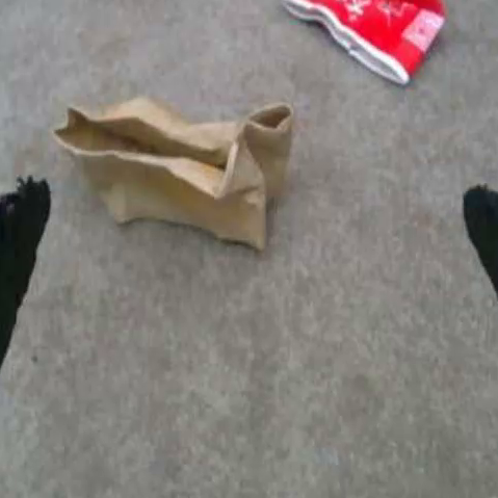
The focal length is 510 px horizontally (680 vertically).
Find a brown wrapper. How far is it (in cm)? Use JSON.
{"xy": [182, 169], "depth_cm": 35.2}
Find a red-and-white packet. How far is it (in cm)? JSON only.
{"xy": [365, 7], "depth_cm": 52.3}
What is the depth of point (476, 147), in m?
0.415
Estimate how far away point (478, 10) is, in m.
0.515
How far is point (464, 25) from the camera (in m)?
0.506
